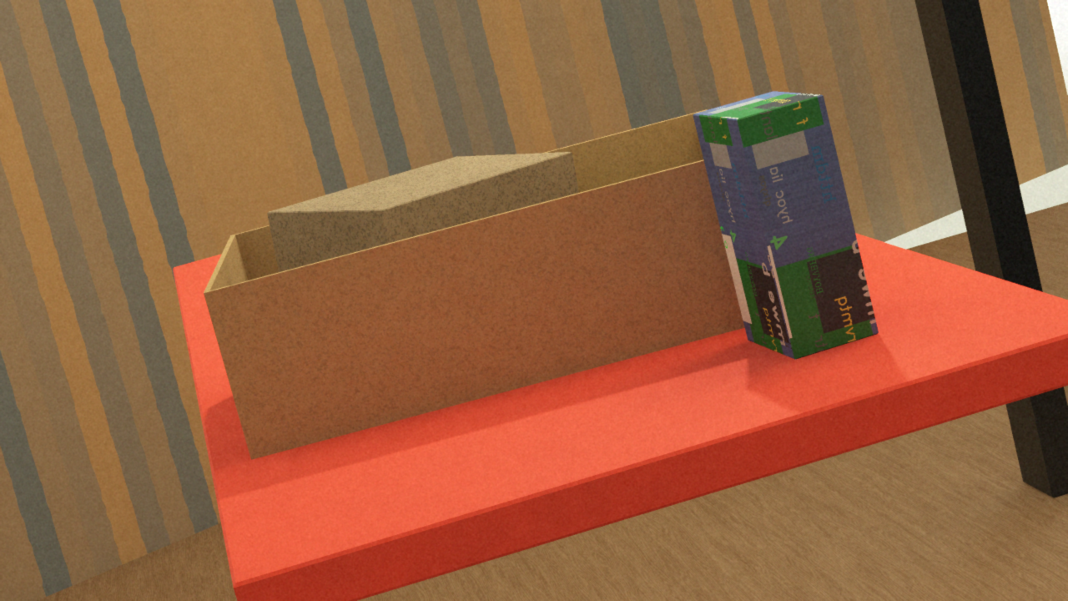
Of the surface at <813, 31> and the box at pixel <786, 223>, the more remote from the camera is the surface at <813, 31>.
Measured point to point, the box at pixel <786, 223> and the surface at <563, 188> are 1.0 feet apart.
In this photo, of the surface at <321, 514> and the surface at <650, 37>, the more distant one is the surface at <650, 37>.
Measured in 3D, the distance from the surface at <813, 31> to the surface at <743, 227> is 16.4 feet.
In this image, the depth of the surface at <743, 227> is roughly 4.8 feet.
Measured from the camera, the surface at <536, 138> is 18.9 feet away.
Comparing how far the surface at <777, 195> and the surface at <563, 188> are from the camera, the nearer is the surface at <777, 195>.
